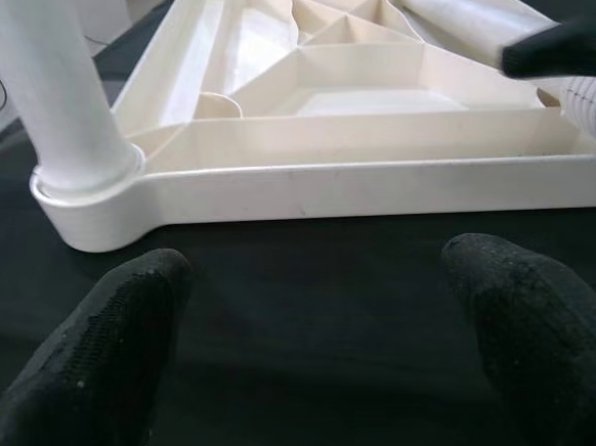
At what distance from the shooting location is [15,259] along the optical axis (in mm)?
217

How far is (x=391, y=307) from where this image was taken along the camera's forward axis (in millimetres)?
197

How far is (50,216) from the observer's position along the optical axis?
0.208 m

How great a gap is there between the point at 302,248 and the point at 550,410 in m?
0.163

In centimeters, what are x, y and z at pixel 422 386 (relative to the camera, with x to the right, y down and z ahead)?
(5.0, 6.6, 17.1)

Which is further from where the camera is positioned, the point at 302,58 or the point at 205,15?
the point at 205,15

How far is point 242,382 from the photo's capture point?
0.177 meters

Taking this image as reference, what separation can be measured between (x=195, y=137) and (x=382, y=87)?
0.595 feet

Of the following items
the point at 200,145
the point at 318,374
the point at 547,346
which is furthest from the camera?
the point at 200,145

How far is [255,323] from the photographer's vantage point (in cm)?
19.3

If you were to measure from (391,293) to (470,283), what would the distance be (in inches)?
4.55

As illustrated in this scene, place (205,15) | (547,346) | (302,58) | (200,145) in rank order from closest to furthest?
(547,346)
(200,145)
(302,58)
(205,15)

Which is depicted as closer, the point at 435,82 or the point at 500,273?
the point at 500,273

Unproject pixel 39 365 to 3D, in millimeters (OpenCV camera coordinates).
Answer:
(-37, 21, 60)

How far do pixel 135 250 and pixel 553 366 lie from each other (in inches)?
7.93

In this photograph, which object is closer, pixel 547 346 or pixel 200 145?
pixel 547 346

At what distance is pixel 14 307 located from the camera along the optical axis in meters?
0.197

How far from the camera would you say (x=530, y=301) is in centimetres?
6.9

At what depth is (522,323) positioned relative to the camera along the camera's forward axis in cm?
7.0

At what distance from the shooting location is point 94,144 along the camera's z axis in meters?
0.194

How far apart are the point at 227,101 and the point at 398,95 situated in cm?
15.1

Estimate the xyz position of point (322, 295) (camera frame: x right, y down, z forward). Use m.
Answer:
(0.012, 0.035, 0.203)

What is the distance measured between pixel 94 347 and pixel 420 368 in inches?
5.74
